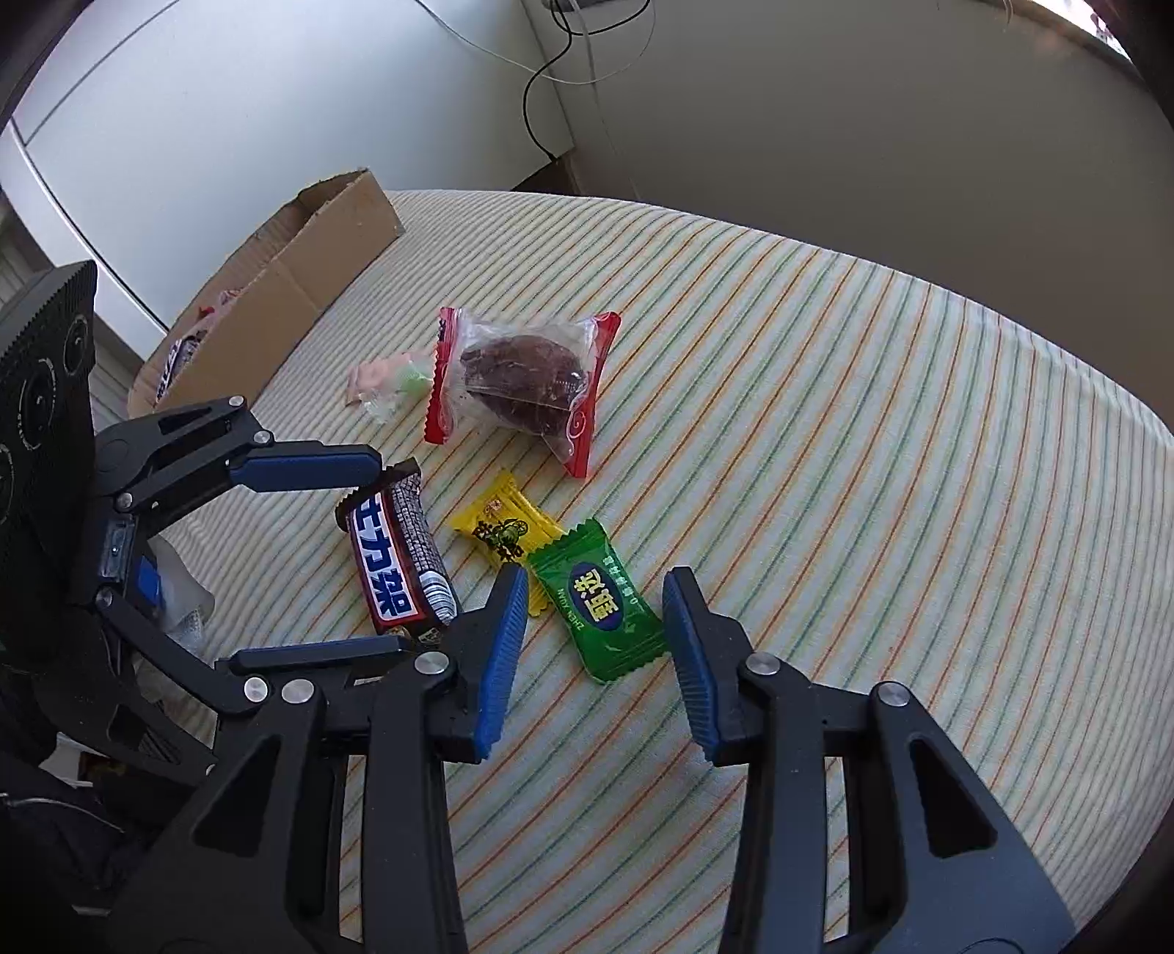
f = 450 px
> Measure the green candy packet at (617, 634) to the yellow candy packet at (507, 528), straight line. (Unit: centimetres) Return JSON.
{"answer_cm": 4.9}
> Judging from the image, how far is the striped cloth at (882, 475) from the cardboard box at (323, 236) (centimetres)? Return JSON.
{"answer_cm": 34.6}
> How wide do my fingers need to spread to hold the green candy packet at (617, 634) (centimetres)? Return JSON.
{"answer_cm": 2.2}
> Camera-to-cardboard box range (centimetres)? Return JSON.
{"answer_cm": 24.6}
